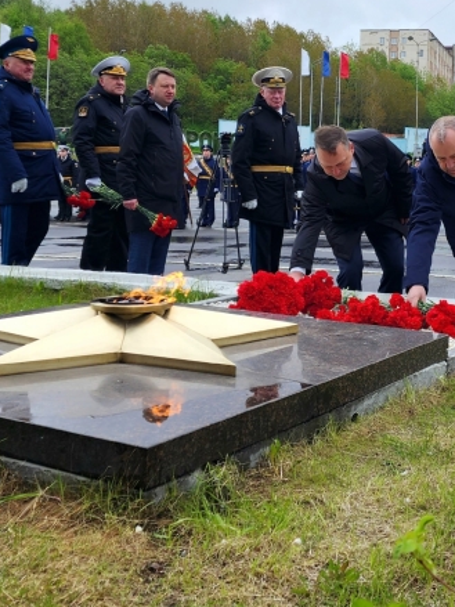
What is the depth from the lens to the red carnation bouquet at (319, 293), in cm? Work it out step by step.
Edges: (303, 307), (341, 291)
Physical size across the view ≈ 26.2 cm
Size in the image = √((341 - 303)² + (307 - 291)²) = 41 px
Focal length ≈ 930 px
Depth = focal length · physical size / size in the image = 930 · 26.2 / 41 = 594.3 cm
